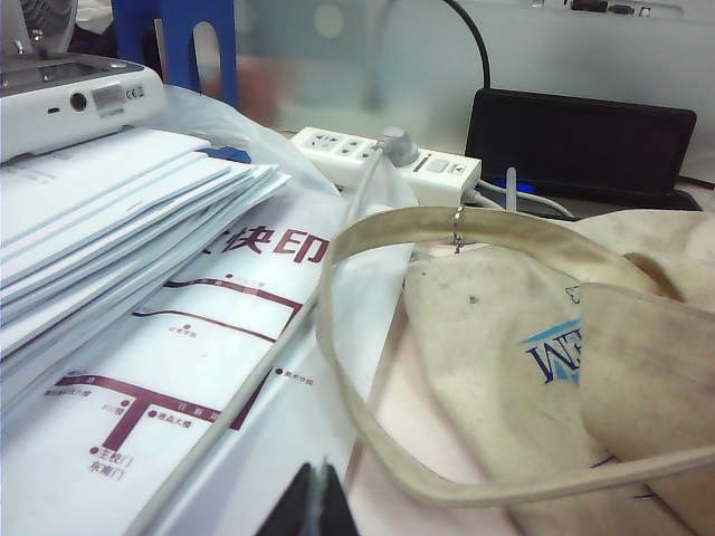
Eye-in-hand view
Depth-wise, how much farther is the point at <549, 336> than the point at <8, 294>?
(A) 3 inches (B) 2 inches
A
